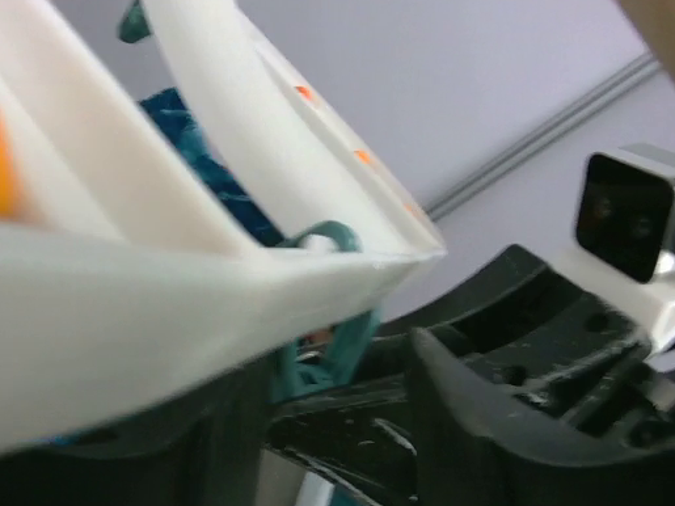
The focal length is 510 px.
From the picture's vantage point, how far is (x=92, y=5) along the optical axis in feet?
1.892

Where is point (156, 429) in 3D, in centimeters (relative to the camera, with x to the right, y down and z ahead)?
(-2.8, 2.7, 7.7)

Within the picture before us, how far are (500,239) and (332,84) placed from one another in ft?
1.410

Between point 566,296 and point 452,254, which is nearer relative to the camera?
point 566,296

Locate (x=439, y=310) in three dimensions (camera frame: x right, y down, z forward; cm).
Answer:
(3.7, 2.1, 18.6)

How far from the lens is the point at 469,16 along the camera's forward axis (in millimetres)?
708

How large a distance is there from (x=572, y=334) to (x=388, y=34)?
0.627 metres

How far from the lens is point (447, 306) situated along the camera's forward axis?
0.611ft

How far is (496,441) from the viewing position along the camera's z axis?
70mm

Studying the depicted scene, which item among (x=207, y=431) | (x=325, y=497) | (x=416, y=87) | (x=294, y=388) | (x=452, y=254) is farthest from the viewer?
(x=452, y=254)

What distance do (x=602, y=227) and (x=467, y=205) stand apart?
84.0 cm

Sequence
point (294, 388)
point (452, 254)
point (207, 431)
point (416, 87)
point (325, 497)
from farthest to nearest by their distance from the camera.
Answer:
1. point (452, 254)
2. point (416, 87)
3. point (325, 497)
4. point (294, 388)
5. point (207, 431)

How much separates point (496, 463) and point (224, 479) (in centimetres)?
5.2

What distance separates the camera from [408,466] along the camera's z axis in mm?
166

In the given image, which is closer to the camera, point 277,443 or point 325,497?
point 277,443

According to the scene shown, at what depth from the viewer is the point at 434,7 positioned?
2.241 ft

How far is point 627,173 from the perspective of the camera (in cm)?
18.1

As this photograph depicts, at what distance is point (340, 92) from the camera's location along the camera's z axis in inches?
30.01

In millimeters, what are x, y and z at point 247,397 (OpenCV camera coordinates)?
(-20, 32, 113)

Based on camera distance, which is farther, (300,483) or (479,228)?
(479,228)

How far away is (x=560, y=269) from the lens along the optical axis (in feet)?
0.668

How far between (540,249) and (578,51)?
0.321 metres

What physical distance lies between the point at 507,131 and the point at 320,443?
0.869 metres
